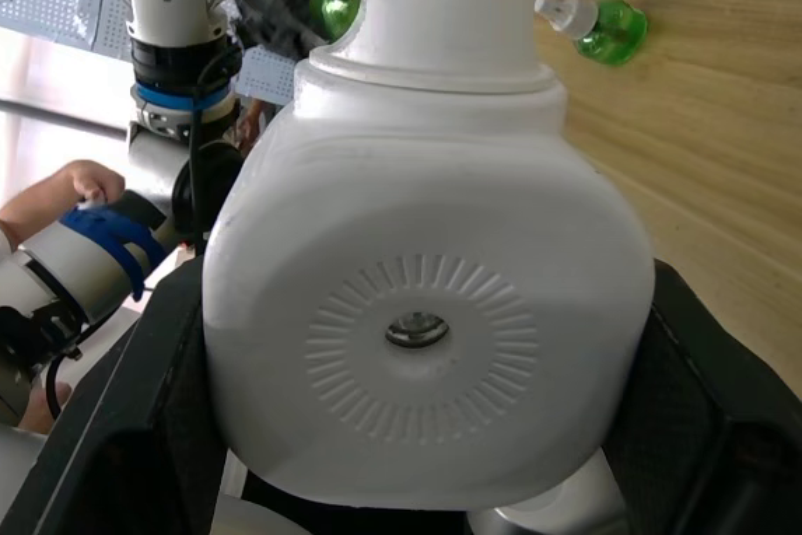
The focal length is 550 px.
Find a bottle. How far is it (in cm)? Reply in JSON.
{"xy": [608, 30], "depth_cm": 39.0}
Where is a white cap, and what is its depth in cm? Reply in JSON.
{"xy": [570, 16], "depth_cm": 38.8}
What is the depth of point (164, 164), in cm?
33.8
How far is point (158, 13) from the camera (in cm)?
29.8
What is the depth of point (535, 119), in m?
0.066
